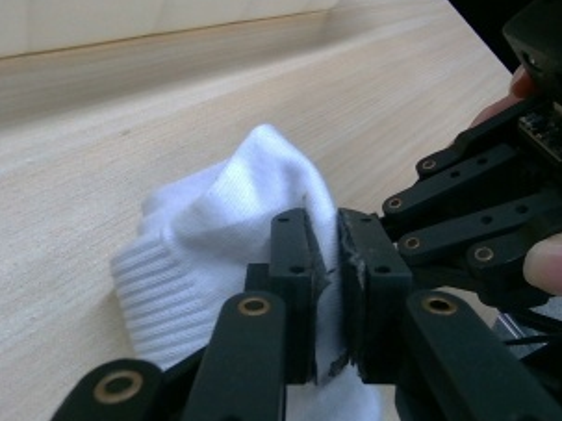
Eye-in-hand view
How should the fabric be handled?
Grip a fold of it firmly and lift gently so it doesn't snag or stretch.
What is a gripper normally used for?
Grasping and moving objects
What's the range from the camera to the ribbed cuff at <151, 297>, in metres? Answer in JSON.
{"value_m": 0.094}
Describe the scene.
A black jointed gripper is pinching a piece of white knitted fabric over a pale wood-grain surface. Parts of a person's fingers are visible at the right edge, next to the gripper's linkages. A cream-coloured surface runs along the top left.
